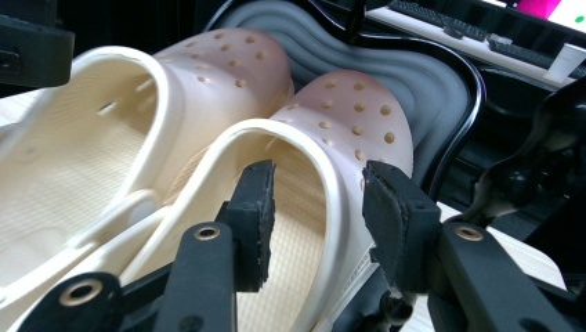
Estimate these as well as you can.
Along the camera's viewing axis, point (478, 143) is 124.0 cm out.
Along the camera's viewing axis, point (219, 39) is 21.2 cm out.
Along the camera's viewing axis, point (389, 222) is 7.8 cm out.
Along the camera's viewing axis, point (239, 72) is 18.9 cm out.
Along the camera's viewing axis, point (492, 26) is 154.1 cm out.
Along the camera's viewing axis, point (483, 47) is 112.4 cm out.
